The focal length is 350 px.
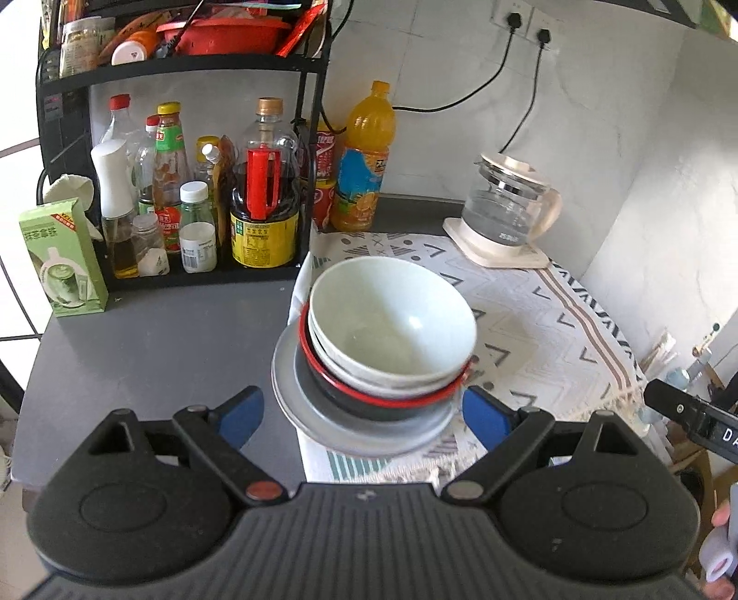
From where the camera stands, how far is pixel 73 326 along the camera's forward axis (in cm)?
34.7

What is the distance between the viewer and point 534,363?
47.0 cm

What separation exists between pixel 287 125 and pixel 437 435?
0.41m

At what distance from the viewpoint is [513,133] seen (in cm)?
65.6

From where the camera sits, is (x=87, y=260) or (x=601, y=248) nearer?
(x=87, y=260)

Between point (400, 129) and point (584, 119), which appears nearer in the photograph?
point (400, 129)

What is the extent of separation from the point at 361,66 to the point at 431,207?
33.8cm

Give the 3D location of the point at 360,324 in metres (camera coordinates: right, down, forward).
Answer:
(-0.006, 0.017, 0.353)

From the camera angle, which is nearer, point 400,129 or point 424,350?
point 424,350

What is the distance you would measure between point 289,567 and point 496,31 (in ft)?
2.52

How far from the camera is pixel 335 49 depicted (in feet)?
1.48

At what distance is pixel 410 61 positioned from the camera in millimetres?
497

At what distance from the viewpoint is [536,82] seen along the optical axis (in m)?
0.57

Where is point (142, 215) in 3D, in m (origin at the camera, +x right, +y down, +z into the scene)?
(-0.304, -0.126, 0.385)

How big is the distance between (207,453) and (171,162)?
442mm

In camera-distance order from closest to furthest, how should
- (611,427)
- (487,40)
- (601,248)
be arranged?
(611,427) < (487,40) < (601,248)

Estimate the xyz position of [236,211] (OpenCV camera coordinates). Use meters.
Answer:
(-0.172, -0.128, 0.423)

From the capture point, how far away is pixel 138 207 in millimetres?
398

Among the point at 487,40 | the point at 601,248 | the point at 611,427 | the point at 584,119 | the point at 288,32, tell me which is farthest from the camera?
the point at 601,248

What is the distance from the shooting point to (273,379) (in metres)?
0.32

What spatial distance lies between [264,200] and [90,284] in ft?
0.86

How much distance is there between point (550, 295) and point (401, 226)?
0.33 metres

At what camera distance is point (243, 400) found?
0.384ft
